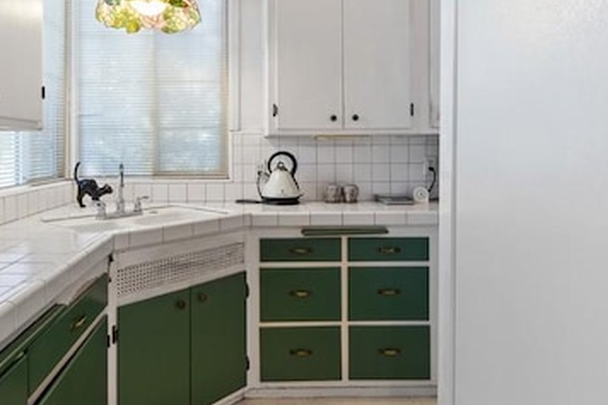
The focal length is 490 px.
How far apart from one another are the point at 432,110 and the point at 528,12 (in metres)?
2.02

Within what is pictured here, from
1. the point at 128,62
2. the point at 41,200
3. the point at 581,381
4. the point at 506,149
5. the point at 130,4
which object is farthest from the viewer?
the point at 128,62

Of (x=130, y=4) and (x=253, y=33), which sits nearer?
(x=130, y=4)

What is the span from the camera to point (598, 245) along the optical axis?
63 centimetres

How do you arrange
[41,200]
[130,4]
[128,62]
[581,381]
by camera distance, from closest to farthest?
[581,381] < [130,4] < [41,200] < [128,62]

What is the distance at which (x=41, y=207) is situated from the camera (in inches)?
90.1

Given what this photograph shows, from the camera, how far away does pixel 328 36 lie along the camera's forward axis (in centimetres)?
259

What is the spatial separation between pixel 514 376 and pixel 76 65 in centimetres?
269

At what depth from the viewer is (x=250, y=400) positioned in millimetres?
2459

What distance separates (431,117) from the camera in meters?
2.73

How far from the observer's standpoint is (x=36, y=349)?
1059 mm

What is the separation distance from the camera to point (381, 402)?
2540 mm

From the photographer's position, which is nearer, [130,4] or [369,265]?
[130,4]

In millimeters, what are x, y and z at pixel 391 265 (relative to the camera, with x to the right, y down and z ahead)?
(412, 299, 2504)

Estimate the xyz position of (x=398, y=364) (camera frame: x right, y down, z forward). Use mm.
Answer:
(445, 786, 2562)

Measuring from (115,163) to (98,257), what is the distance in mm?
1400

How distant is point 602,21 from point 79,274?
4.33 feet

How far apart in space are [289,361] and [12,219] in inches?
56.9

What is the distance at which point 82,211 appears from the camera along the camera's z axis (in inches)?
94.7

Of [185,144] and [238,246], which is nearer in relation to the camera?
[238,246]

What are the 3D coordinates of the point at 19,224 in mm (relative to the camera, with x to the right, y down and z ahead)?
(-1190, 94, 1937)

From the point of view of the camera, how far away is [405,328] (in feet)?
8.36

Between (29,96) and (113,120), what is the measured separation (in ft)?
4.16
